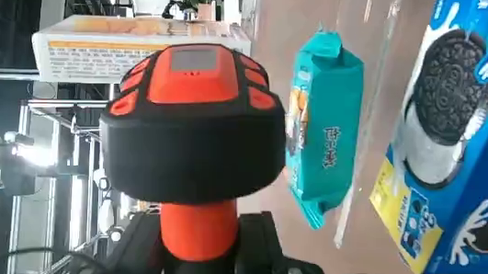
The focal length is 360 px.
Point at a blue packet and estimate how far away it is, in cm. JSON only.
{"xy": [328, 74], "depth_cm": 20.4}
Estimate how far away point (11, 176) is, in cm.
84.7
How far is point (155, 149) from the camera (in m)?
0.089
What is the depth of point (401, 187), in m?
0.191
